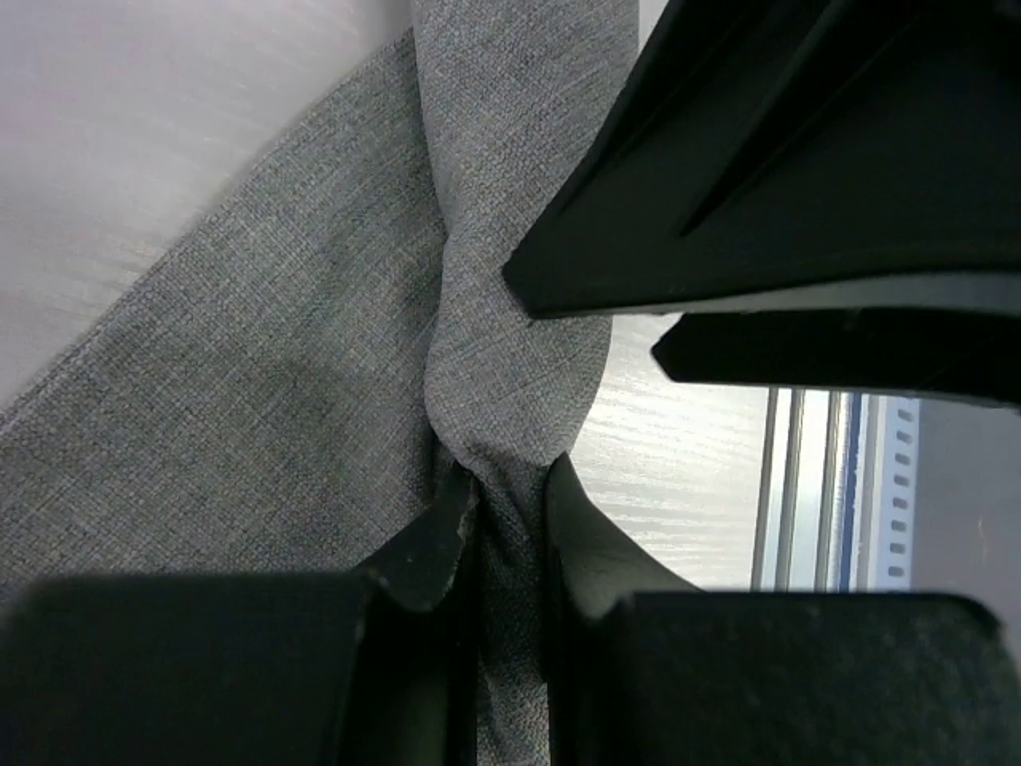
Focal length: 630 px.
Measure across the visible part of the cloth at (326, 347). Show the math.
True size ≈ 9.6 cm
Opposite edges: (107, 315), (595, 387)
Size in pixels = √((595 − 107)² + (387 − 315)²) = 493 px
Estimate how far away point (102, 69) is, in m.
0.115
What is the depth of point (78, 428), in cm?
11.1
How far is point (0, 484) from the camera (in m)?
0.104
